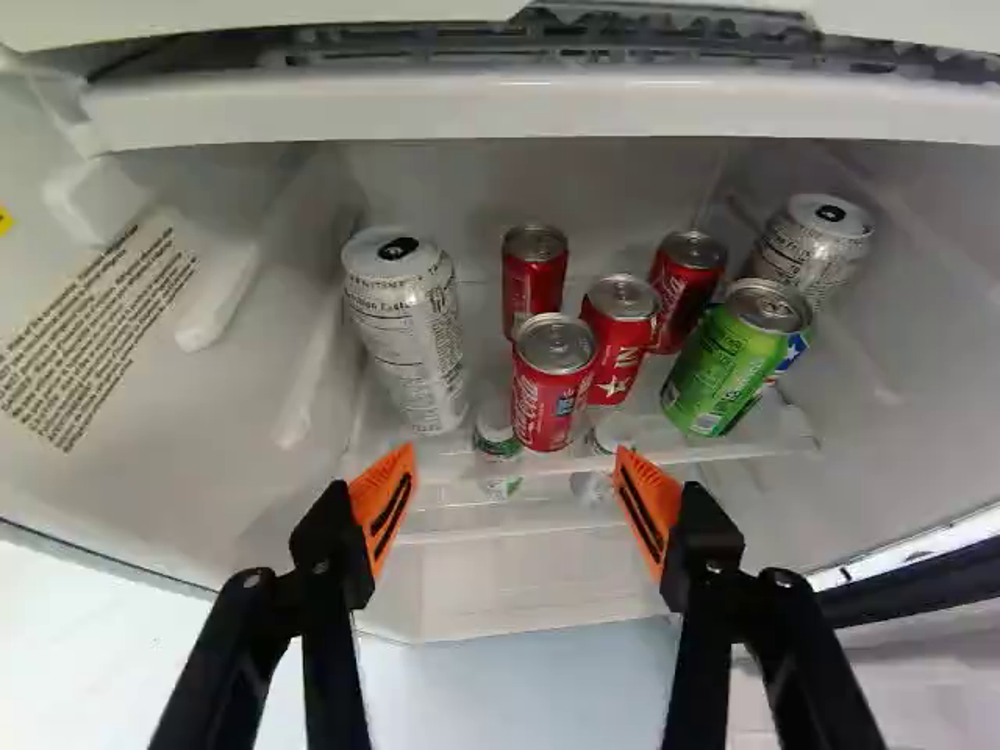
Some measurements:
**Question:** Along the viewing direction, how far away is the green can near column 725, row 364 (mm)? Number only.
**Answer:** 250

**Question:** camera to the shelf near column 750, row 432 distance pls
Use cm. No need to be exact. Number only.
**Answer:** 32

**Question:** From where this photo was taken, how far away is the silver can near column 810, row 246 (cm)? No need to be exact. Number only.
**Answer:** 23

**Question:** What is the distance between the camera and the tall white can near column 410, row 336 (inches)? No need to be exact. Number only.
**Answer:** 9

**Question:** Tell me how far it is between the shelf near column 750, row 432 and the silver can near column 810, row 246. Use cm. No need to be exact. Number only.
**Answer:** 15

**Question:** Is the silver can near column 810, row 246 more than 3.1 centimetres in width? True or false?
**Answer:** true

